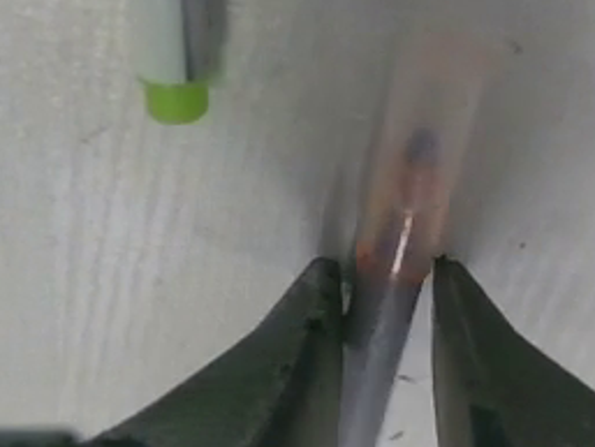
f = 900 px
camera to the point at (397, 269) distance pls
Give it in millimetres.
148 millimetres, roughly.
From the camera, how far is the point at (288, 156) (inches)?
I'd say 5.4 inches.
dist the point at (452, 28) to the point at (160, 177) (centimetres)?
Looks like 5.1 centimetres.
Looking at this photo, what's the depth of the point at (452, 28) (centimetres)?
Its depth is about 12.1 centimetres.
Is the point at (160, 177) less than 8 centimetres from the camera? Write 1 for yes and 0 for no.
0
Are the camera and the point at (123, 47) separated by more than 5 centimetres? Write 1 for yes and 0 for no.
1
